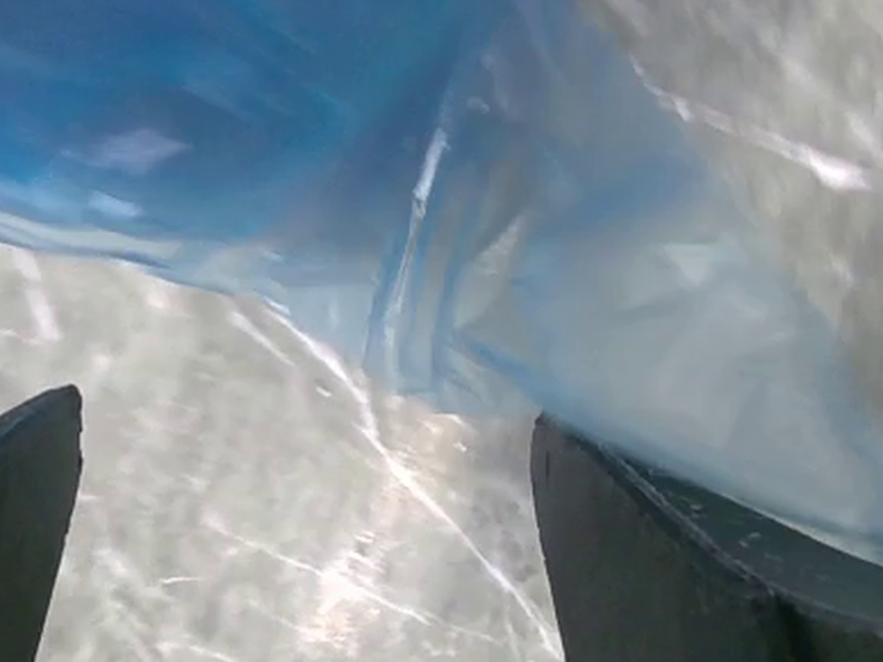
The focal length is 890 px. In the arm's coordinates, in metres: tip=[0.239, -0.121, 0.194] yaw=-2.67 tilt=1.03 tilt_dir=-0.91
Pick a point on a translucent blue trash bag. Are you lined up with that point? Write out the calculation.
Translucent blue trash bag: at (413, 178)
Spot straight below the gripper: (480, 418)
Gap right in the image ≈ -0.022 m
Gap up in the image ≈ 0.089 m
Image right, in the arm's axes = (cos(yaw), sin(yaw)) = (cos(-2.67), sin(-2.67)) = (-0.891, -0.454)
Image up, in the arm's axes = (-sin(yaw), cos(yaw)) = (0.454, -0.891)
Move = gap right × image right + gap up × image up = -0.022 × (-0.891, -0.454) + 0.089 × (0.454, -0.891) = (0.060, -0.069) m
Target = tip + move = (0.239, -0.121) + (0.060, -0.069) = (0.299, -0.190) m
Distance to move = √(0.060² + (-0.069)²) = 0.091 m
Lined up (within 0.02 m)? 0.091 ≥ 0.02, so no
